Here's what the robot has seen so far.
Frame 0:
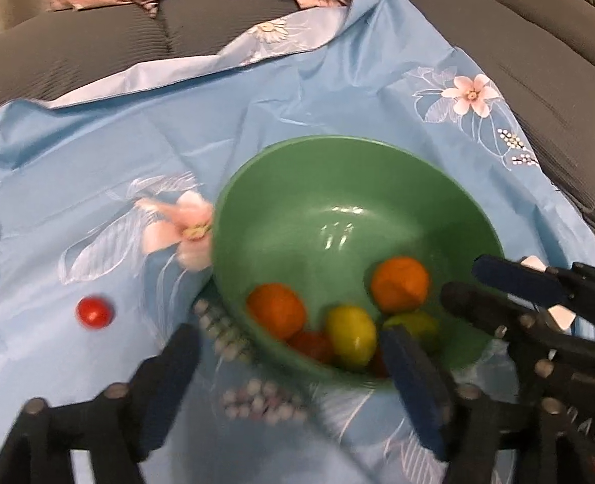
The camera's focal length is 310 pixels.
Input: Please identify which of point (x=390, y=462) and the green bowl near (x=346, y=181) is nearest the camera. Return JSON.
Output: {"result": "point (x=390, y=462)"}
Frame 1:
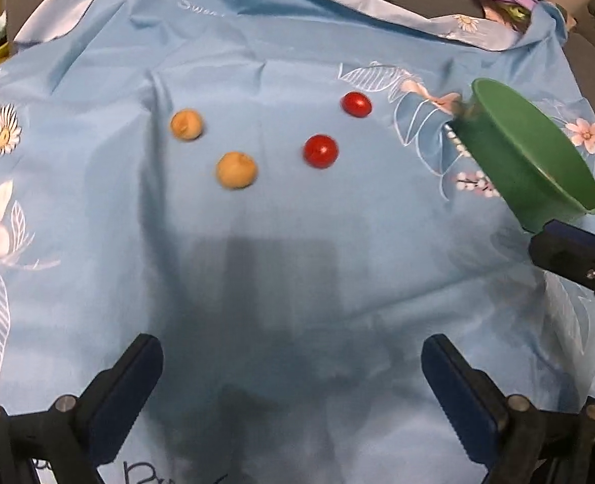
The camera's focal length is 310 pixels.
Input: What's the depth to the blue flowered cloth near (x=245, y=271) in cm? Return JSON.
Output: {"result_cm": 18.2}
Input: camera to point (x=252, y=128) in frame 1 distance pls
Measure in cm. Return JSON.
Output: {"result_cm": 25.5}
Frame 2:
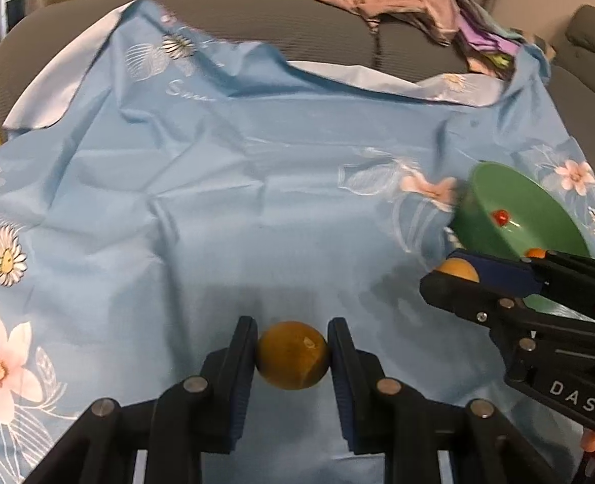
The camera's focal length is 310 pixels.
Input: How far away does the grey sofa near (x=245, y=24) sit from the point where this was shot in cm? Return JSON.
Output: {"result_cm": 43.1}
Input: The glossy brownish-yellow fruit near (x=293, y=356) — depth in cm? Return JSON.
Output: {"result_cm": 10.0}
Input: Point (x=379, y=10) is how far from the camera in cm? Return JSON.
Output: {"result_cm": 48.8}
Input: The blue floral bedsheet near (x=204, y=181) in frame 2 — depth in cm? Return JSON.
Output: {"result_cm": 28.0}
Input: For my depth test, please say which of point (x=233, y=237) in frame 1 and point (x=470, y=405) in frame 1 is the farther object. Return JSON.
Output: {"result": "point (x=233, y=237) in frame 1"}
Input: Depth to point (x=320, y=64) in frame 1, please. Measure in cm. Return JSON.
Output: {"result_cm": 29.0}
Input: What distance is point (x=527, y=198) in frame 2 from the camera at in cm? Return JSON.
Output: {"result_cm": 35.0}
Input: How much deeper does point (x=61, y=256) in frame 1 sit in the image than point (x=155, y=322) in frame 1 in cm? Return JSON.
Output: {"result_cm": 2.7}
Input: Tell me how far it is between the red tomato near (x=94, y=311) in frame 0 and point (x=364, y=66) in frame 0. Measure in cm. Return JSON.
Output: {"result_cm": 59.2}
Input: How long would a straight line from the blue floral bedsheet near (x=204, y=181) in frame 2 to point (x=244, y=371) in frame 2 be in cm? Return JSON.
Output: {"result_cm": 22.5}
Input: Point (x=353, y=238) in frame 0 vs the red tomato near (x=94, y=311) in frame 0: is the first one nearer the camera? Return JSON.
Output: {"result": false}
